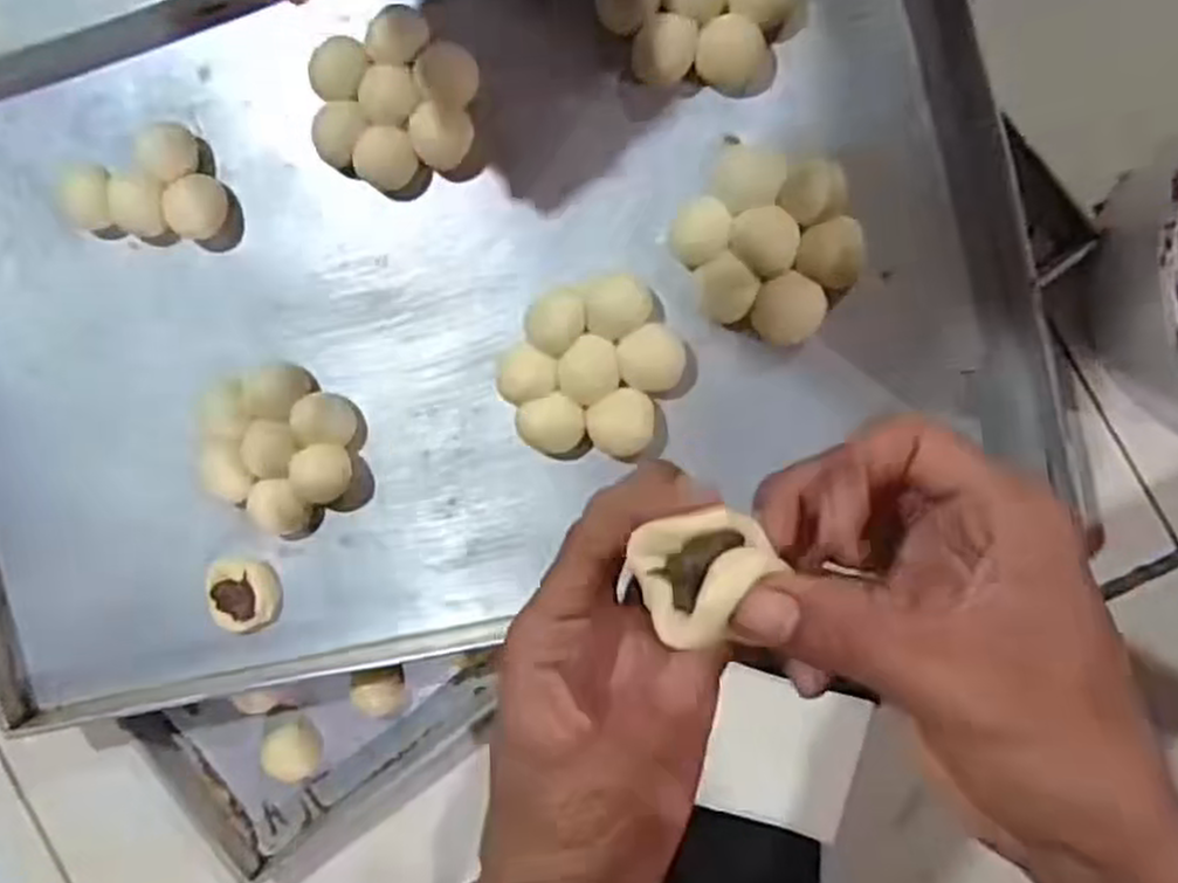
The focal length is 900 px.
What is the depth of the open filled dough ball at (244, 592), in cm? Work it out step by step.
Edges: (205, 596), (282, 596)
True size ≈ 5.2 cm
Size in the image = 282 - 205 = 77 px
Distance = focal length * true size / size in the image = 900 * 5.2 / 77 = 60.8 cm
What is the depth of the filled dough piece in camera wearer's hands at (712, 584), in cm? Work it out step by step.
Edges: (642, 605), (770, 540)
True size ≈ 4.1 cm
Size in the image = sqrt((770 - 642)^2 + (605 - 540)^2) = 144 px
Distance = focal length * true size / size in the image = 900 * 4.1 / 144 = 25.6 cm
